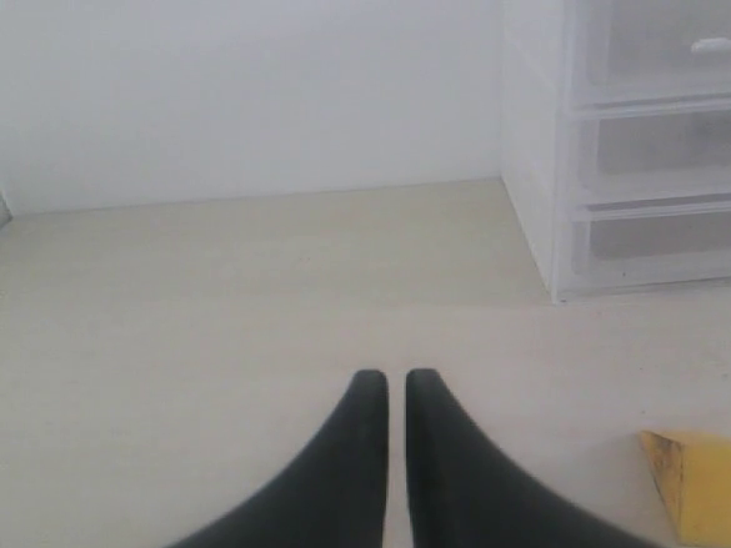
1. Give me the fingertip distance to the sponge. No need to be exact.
~0.23 m.
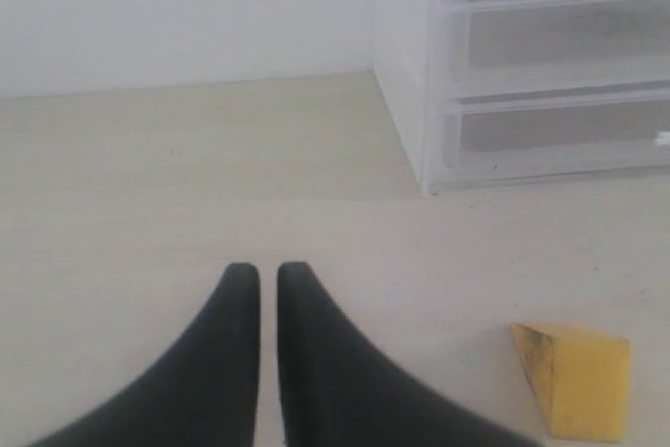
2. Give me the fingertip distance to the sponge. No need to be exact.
~0.23 m.
